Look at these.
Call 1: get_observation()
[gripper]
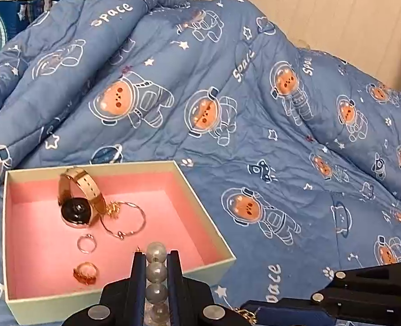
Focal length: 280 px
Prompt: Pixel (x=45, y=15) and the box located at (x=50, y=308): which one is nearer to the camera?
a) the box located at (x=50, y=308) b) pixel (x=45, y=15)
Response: a) the box located at (x=50, y=308)

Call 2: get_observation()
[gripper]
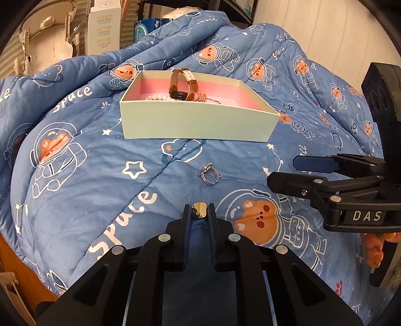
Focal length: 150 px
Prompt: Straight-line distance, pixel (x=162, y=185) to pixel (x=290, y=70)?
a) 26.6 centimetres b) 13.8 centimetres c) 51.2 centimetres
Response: c) 51.2 centimetres

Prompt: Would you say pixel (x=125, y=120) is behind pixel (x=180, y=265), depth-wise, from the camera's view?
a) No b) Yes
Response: b) Yes

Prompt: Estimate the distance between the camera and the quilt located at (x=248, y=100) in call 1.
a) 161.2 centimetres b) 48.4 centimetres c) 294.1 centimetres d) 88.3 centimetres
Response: b) 48.4 centimetres

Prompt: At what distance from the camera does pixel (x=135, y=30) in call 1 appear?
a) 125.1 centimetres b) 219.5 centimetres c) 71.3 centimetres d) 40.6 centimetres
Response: d) 40.6 centimetres

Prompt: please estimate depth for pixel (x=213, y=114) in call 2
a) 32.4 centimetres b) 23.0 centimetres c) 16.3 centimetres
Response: c) 16.3 centimetres

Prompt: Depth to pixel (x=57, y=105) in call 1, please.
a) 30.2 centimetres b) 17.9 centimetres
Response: a) 30.2 centimetres

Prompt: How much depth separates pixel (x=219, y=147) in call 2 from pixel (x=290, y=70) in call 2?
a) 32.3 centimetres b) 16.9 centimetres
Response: b) 16.9 centimetres

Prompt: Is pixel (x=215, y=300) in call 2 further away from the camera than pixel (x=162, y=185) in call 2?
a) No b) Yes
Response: a) No

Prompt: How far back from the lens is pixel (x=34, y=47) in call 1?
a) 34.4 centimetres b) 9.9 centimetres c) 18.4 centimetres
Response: a) 34.4 centimetres

